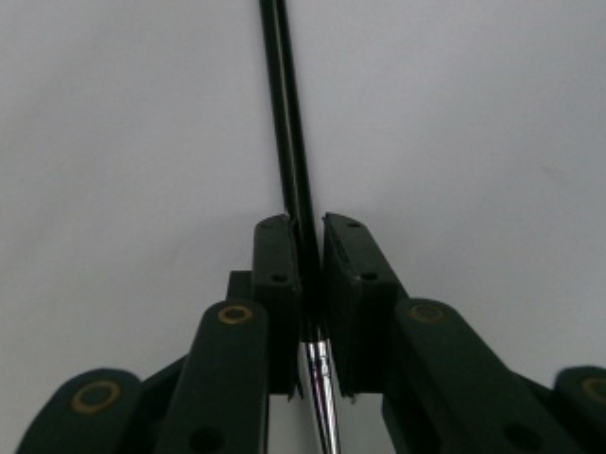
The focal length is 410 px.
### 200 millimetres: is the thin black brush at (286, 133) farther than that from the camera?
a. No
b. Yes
a. No

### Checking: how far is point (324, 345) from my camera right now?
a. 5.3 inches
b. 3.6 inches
b. 3.6 inches

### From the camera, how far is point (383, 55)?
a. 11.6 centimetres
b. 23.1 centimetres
a. 11.6 centimetres

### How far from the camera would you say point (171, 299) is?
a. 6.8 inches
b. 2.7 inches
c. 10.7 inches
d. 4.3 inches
d. 4.3 inches

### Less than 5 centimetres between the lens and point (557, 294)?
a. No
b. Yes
a. No

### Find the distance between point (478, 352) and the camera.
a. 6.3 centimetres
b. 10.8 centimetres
a. 6.3 centimetres

